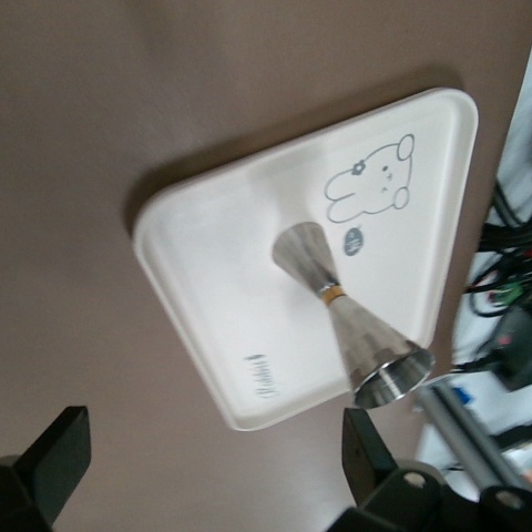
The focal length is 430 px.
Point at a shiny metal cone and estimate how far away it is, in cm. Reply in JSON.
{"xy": [386, 365], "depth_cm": 21.0}
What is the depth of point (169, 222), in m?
0.248
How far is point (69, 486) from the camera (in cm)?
13.4
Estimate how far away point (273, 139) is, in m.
0.236
